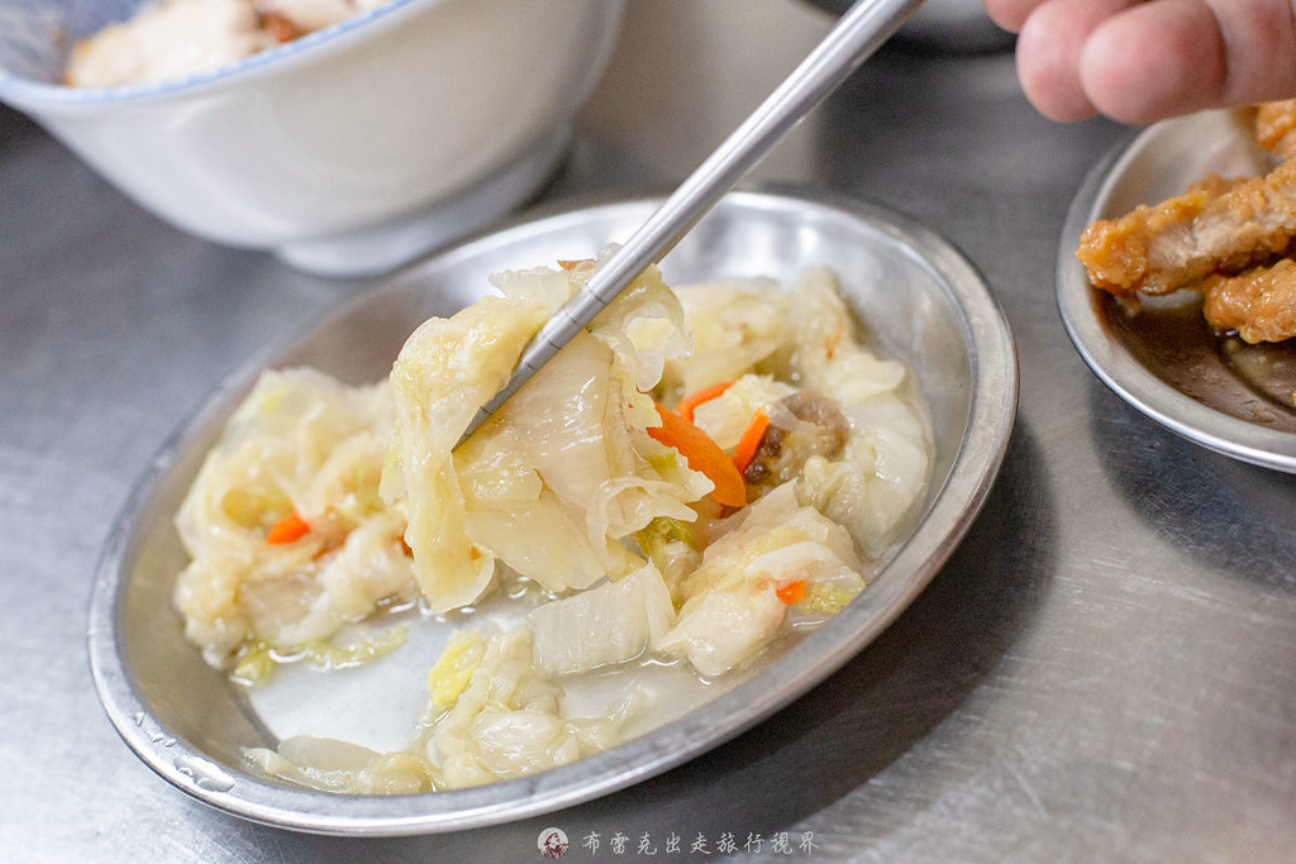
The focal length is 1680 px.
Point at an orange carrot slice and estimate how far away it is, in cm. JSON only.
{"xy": [701, 456], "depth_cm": 27.7}
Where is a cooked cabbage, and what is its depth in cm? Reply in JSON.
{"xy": [553, 515], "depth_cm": 26.6}
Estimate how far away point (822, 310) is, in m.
0.307
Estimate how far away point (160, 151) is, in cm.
33.0
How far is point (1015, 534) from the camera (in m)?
0.267
